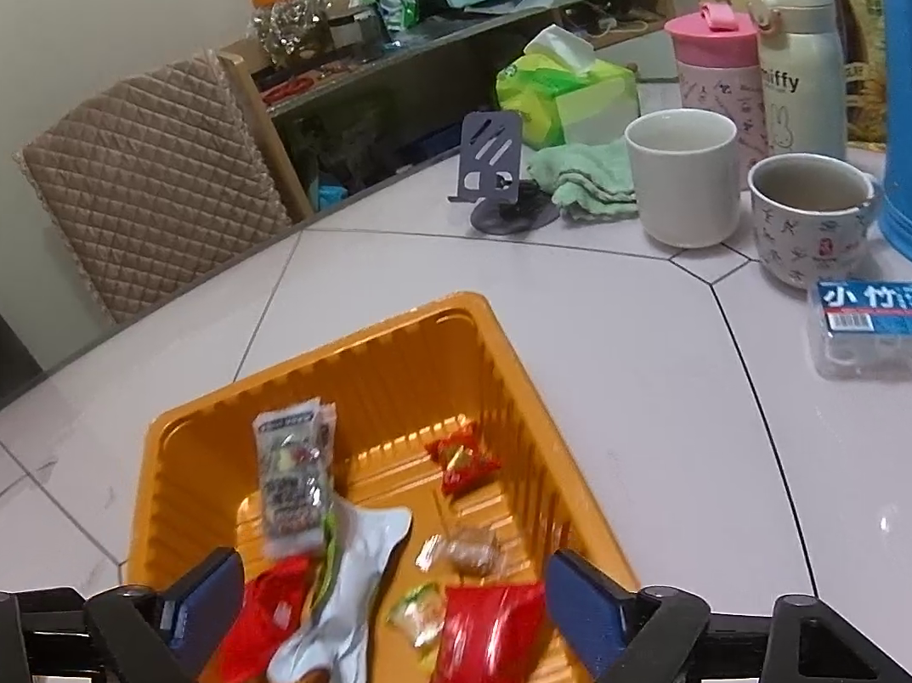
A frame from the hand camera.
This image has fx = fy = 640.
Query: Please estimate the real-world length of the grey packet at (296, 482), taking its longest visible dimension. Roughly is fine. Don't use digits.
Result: Eight centimetres
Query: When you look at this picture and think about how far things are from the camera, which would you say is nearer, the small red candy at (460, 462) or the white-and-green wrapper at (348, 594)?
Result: The white-and-green wrapper
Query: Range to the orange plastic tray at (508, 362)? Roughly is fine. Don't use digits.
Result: Thirty centimetres
